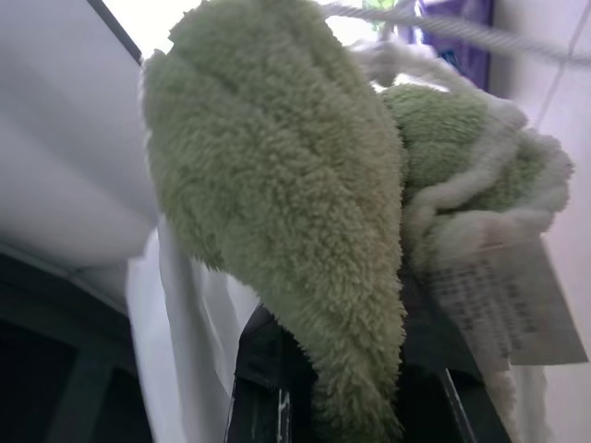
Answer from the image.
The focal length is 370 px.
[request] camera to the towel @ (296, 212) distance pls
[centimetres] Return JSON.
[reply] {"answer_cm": 5.6}
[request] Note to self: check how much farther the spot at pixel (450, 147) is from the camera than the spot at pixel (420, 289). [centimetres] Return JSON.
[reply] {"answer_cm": 2.2}
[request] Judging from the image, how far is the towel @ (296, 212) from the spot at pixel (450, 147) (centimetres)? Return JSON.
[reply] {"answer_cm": 5.7}
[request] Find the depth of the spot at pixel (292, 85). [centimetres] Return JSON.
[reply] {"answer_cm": 5.9}
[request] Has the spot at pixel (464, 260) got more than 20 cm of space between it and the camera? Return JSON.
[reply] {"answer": false}
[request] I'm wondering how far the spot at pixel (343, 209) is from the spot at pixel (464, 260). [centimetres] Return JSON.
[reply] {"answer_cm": 3.7}
